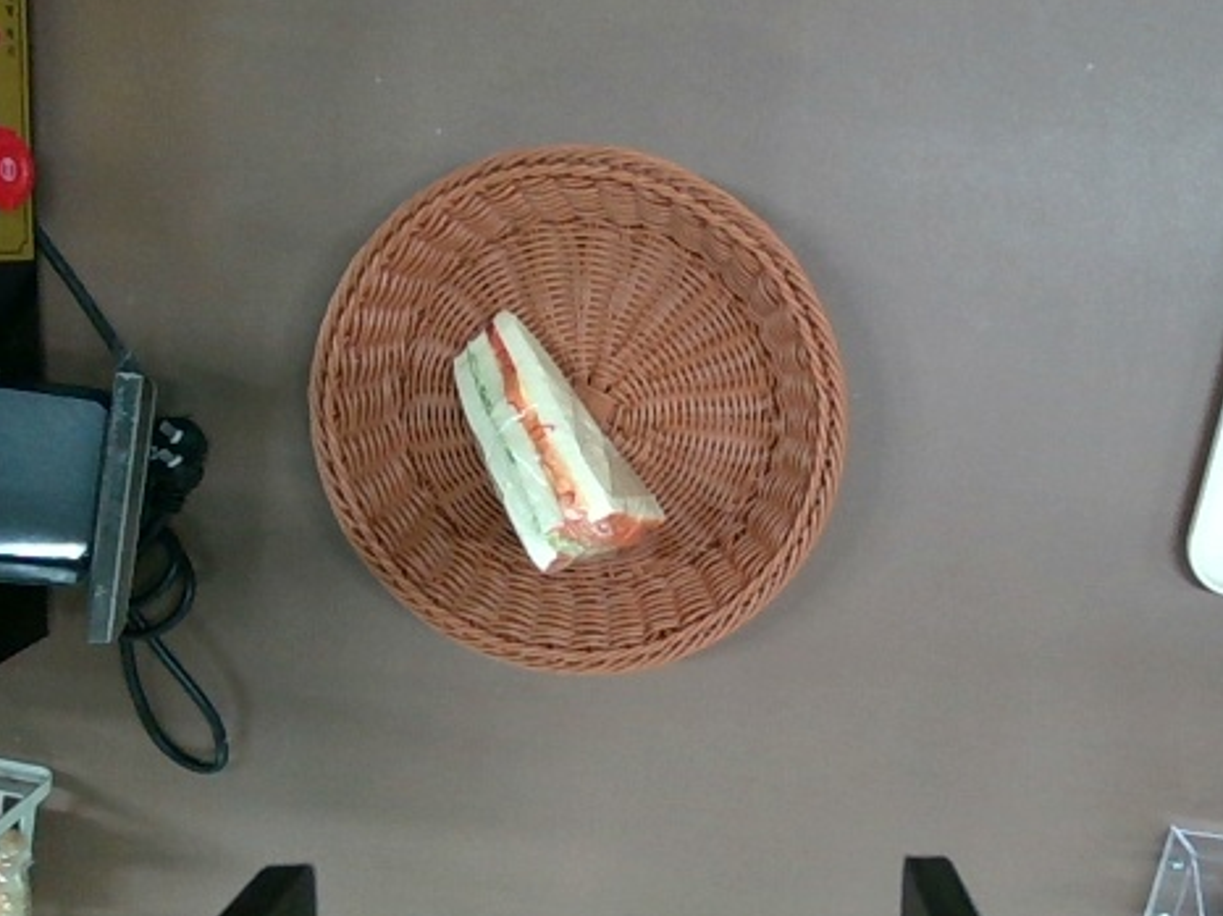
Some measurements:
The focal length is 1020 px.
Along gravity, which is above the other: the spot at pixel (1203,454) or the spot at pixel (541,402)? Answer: spot at pixel (541,402)
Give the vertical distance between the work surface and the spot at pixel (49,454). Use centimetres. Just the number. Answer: 8.6
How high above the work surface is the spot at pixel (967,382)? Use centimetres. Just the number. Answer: 0.0
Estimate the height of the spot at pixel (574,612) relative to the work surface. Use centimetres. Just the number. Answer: 3.0
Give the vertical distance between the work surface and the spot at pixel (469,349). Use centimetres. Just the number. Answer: 2.1
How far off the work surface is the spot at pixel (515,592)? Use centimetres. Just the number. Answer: 2.5
